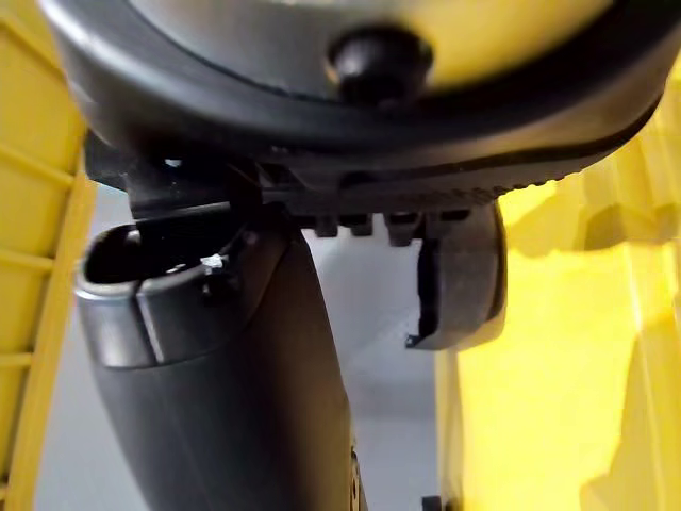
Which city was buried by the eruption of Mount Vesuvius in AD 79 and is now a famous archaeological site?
Pompeii was buried by that eruption.
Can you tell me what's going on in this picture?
It's a close-up of some dark, smooth equipment with rounded parts, seen against a grey surface with bright yellow ribbed panels on both sides.
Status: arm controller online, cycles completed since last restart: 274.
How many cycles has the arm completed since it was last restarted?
274 cycles
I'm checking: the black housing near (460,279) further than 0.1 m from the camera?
yes
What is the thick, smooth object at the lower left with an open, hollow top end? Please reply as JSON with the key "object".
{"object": "a black tube-like part, possibly a handle or casing"}
